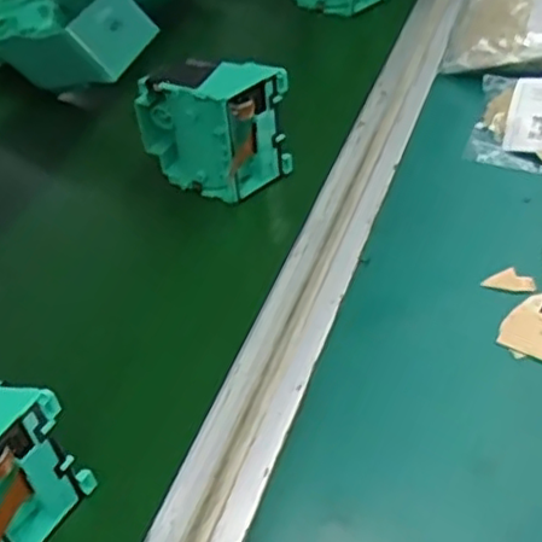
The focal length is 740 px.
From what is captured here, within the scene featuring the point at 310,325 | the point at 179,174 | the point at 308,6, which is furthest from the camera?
the point at 308,6

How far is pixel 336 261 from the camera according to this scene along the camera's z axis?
395 millimetres

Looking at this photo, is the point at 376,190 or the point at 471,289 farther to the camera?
the point at 376,190

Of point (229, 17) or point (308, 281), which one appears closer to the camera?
point (308, 281)

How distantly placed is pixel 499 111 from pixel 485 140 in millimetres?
26

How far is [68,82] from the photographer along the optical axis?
20.43 inches

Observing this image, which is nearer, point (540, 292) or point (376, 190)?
point (540, 292)

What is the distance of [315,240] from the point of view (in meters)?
0.409

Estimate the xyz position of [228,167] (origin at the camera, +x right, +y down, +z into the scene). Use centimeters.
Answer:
(-2.4, -5.9, 42.3)

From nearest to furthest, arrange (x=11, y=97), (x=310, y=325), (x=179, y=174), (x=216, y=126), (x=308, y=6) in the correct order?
(x=310, y=325) < (x=216, y=126) < (x=179, y=174) < (x=11, y=97) < (x=308, y=6)

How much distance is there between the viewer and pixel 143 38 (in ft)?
1.755

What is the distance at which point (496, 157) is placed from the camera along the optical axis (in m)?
0.438

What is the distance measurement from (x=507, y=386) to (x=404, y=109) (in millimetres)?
220

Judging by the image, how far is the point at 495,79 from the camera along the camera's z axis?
474 millimetres

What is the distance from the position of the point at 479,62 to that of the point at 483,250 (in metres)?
0.159

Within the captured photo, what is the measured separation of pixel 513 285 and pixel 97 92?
316mm

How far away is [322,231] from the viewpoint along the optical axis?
1.356ft

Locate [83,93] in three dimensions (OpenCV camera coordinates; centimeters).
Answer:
(-13.2, -12.6, 52.6)

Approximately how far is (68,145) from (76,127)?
1.8 centimetres

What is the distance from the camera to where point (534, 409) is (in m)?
0.326

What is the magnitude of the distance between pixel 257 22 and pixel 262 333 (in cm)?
34.0

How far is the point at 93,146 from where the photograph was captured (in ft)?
1.809

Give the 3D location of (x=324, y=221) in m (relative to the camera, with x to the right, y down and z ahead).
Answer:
(0.030, -0.028, 0.420)
